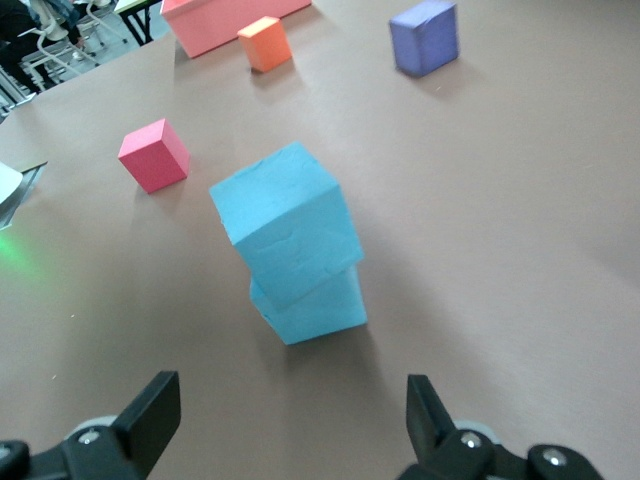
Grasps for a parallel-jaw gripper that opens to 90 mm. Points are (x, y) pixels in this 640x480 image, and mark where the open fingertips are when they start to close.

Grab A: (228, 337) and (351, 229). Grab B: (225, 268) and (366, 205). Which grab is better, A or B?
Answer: B

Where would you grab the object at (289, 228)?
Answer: [[220, 249], [355, 195]]

